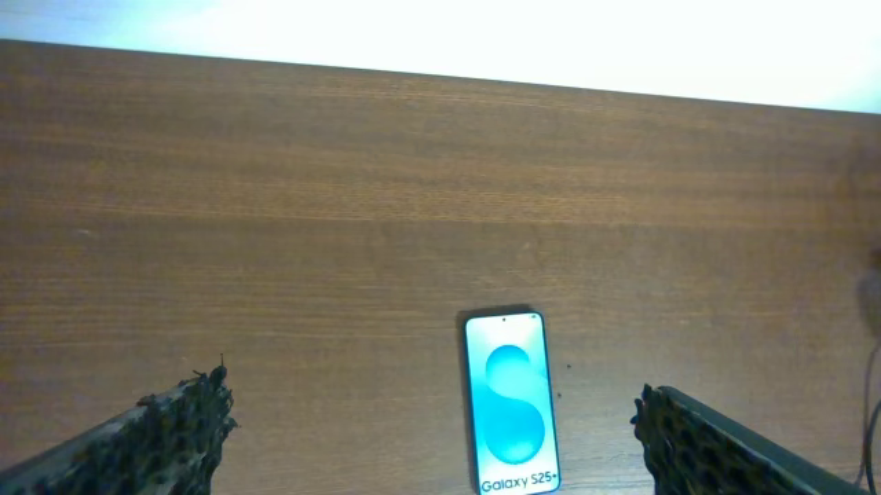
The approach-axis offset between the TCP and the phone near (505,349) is 25.1 cm.
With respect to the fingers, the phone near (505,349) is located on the right.
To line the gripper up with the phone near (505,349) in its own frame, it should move 5.8 cm to the right and 18.7 cm down.
